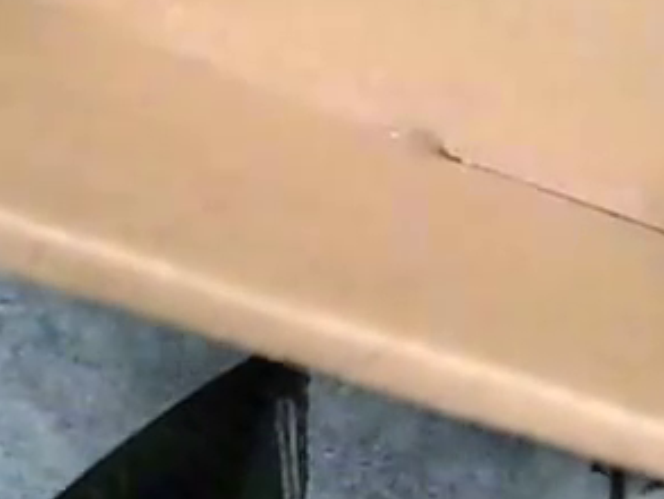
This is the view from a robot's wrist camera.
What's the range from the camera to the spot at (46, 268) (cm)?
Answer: The depth is 8.8 centimetres.
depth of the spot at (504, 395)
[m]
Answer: Roughly 0.091 metres from the viewpoint.
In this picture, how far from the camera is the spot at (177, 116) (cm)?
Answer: Maybe 11.4 centimetres.
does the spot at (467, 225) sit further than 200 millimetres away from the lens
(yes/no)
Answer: No.
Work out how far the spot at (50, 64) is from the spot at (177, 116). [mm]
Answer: I'd say 15 millimetres.
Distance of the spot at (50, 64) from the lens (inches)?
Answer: The spot at (50, 64) sits about 4.5 inches away.
